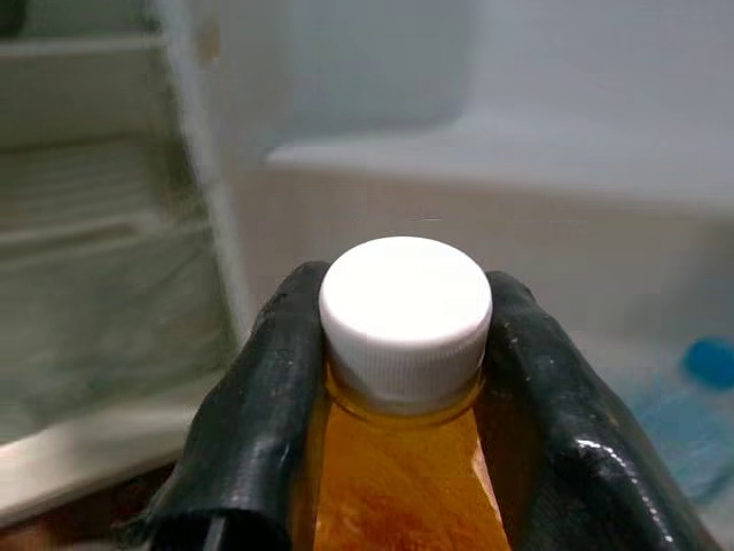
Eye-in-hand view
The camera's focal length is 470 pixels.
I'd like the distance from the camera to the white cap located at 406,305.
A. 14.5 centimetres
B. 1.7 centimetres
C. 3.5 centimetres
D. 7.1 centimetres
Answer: D. 7.1 centimetres
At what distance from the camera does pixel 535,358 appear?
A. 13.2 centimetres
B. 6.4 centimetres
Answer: B. 6.4 centimetres
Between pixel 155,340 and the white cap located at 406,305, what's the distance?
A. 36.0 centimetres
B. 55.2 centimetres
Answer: B. 55.2 centimetres
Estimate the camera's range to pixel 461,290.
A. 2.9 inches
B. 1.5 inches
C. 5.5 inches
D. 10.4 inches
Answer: A. 2.9 inches
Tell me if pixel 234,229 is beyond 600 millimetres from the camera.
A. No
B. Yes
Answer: A. No
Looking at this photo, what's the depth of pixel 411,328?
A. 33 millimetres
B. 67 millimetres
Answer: B. 67 millimetres
